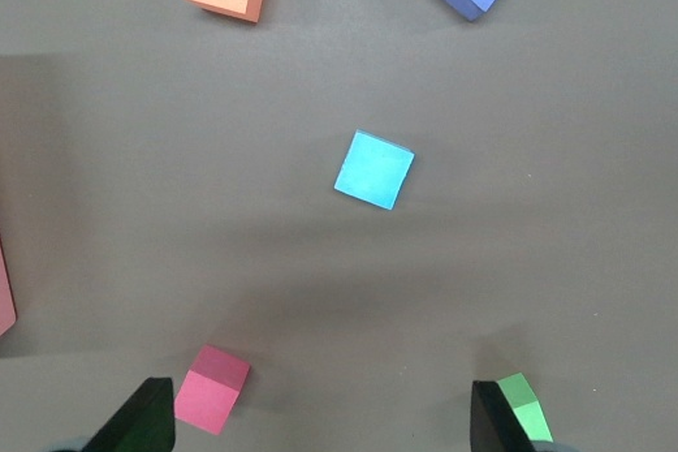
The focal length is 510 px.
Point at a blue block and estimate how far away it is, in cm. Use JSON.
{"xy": [374, 171], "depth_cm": 49.0}
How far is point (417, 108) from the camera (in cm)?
53.7
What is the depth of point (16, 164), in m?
0.543
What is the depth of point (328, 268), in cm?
57.1
